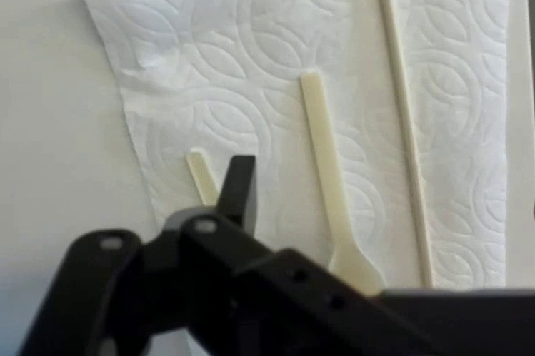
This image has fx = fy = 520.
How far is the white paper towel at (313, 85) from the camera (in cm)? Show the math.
Actual size ≈ 18.1 cm
Endpoints: (117, 82), (505, 88)
Size in the image = √((505 − 117)² + (88 − 82)²) = 388 px
Depth = focal length × actual size ÷ size in the image = 520 × 18.1 ÷ 388 = 24.3 cm
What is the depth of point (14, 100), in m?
0.229
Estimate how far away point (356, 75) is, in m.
0.244
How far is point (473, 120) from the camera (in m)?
0.259
